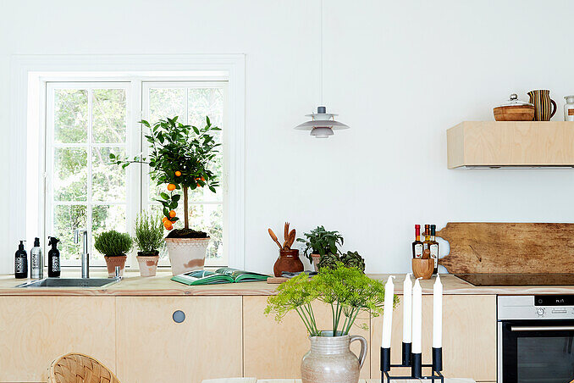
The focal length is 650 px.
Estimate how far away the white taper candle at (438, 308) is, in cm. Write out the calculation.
Endpoints: (438, 275), (437, 349)
Physical size ≈ 18.2 cm
Size in the image = sqrt((438 - 437)^2 + (349 - 275)^2) = 74 px
Depth = focal length * physical size / size in the image = 650 * 18.2 / 74 = 159.9 cm
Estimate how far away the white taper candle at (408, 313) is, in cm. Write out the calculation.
Endpoints: (408, 274), (406, 343)
Physical size ≈ 16.9 cm
Size in the image = sqrt((408 - 406)^2 + (343 - 274)^2) = 69 px
Depth = focal length * physical size / size in the image = 650 * 16.9 / 69 = 159.2 cm
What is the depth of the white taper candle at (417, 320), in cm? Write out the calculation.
Endpoints: (417, 278), (416, 353)
Physical size ≈ 18.1 cm
Size in the image = sqrt((417 - 416)^2 + (353 - 278)^2) = 75 px
Depth = focal length * physical size / size in the image = 650 * 18.1 / 75 = 156.9 cm
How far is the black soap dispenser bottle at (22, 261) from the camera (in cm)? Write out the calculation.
Endpoints: (21, 239), (20, 278)
Physical size ≈ 20.6 cm
Size in the image = sqrt((21 - 20)^2 + (278 - 239)^2) = 39 px
Depth = focal length * physical size / size in the image = 650 * 20.6 / 39 = 343.3 cm
